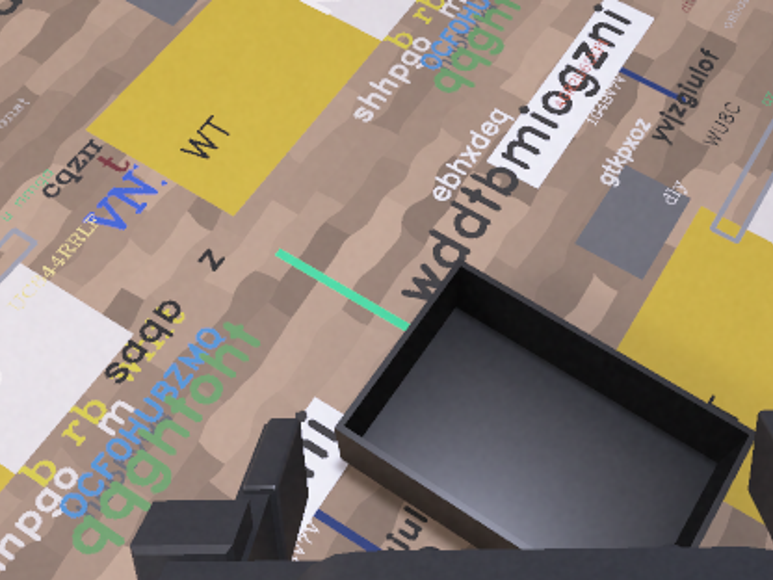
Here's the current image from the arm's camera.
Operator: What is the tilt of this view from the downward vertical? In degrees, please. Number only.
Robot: 27
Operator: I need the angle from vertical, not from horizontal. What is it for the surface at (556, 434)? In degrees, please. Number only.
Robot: 90
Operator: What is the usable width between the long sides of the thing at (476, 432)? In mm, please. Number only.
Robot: 74
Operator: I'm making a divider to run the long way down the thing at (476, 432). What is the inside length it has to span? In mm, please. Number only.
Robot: 118
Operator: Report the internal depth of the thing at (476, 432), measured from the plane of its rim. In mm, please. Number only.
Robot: 35
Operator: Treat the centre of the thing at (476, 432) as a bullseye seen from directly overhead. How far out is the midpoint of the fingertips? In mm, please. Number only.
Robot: 51
